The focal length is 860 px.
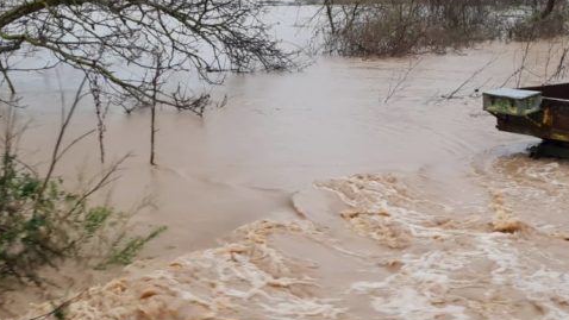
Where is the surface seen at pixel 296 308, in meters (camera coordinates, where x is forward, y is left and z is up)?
(5.75, -0.09, -0.99)

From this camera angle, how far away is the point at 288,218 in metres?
7.61

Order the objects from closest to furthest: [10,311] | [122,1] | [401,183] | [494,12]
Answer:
[10,311] → [401,183] → [122,1] → [494,12]

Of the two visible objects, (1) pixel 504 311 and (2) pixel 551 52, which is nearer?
(1) pixel 504 311

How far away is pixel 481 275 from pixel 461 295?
1.44 ft

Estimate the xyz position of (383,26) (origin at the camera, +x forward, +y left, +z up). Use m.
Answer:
(21.42, -2.50, 3.35)

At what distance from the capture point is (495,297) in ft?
19.0

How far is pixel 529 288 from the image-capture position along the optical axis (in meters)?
5.95

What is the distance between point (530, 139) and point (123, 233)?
636cm

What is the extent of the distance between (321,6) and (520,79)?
7120 millimetres

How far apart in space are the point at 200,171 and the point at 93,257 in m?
3.16

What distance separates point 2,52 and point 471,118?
6.60 m

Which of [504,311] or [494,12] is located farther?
[494,12]

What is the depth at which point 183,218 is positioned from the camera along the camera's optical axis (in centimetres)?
765

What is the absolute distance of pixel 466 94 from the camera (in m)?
15.2

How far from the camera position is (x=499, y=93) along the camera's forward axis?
9162 millimetres

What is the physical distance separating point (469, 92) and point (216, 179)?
7859 millimetres

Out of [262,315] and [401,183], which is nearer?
[262,315]

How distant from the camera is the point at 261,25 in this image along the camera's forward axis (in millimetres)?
12449

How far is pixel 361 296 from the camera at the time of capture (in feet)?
19.5

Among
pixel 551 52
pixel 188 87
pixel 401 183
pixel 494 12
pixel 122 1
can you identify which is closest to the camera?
pixel 401 183

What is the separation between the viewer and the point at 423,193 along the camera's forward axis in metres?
8.54

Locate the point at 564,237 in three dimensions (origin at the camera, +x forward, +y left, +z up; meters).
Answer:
(7.04, -2.35, -0.65)
